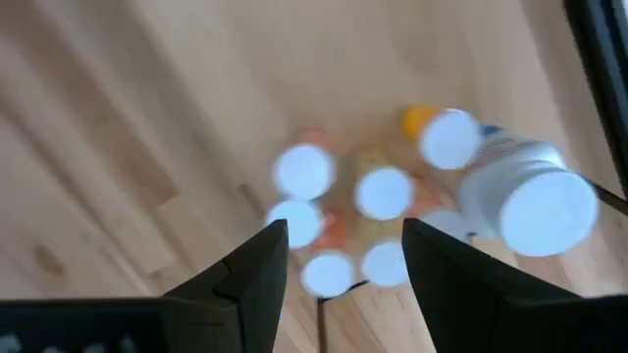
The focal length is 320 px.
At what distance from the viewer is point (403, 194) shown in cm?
13.4

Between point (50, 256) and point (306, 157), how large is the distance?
29.1cm

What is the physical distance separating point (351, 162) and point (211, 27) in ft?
0.380

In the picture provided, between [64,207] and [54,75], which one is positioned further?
[64,207]

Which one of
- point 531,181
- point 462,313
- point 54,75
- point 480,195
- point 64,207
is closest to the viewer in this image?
point 462,313

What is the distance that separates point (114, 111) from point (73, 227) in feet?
0.381

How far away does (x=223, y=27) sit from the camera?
0.593 feet

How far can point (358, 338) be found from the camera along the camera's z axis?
0.994 feet

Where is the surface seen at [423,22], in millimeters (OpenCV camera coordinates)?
(58, -88, 178)

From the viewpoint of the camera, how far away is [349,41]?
18.3 centimetres

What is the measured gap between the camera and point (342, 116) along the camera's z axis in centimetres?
19.8

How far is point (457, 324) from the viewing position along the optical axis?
0.072 m

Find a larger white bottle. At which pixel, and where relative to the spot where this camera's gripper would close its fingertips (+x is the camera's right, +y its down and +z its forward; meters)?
(525, 197), offset (0.069, -0.011, 0.012)

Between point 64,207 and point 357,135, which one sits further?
point 64,207

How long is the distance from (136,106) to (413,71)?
20.4 cm

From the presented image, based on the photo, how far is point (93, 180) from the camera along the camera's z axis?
0.262 m

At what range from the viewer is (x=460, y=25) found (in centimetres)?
17.9

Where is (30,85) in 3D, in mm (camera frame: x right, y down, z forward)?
(-222, -70, 240)
